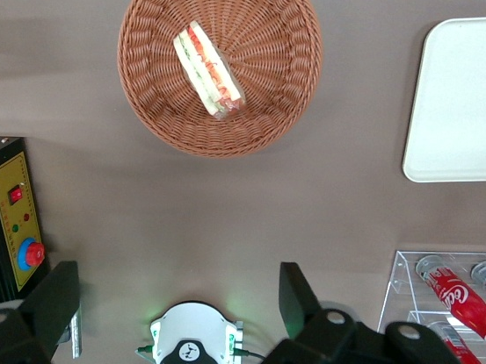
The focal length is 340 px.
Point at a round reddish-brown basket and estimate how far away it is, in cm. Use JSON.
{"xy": [252, 9], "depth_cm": 49.7}
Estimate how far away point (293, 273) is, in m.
0.13
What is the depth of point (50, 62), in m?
0.56
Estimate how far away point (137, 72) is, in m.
0.52
